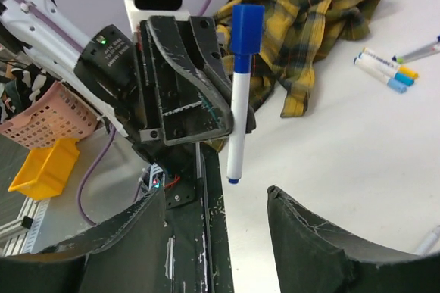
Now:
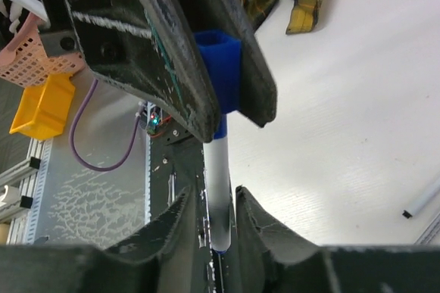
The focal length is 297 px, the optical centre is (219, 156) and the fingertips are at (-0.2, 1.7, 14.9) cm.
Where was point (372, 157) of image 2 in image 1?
[360, 225]
